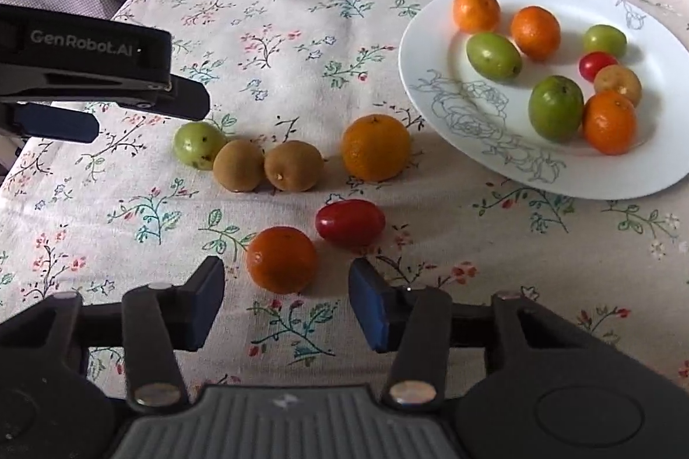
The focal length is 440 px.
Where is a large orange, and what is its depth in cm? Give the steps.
Location: (282, 253)
Edges: (246, 260), (317, 260)
Apparent span = 317 - 246 = 71 px
Physical span ≈ 3.0 cm
Depth = focal length * physical span / apparent span = 440 * 3.0 / 71 = 18.6 cm
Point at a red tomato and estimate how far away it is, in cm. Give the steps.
Location: (350, 224)
Edges: (317, 214), (382, 231)
Apparent span = sqrt((382 - 317)^2 + (231 - 214)^2) = 67 px
Physical span ≈ 3.0 cm
Depth = focal length * physical span / apparent span = 440 * 3.0 / 67 = 19.7 cm
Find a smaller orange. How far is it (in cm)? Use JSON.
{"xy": [609, 122], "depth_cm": 16.3}
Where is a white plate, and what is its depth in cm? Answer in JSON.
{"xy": [476, 113], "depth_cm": 21.1}
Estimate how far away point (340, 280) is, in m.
0.18
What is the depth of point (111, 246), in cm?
23.1
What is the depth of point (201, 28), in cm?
37.0
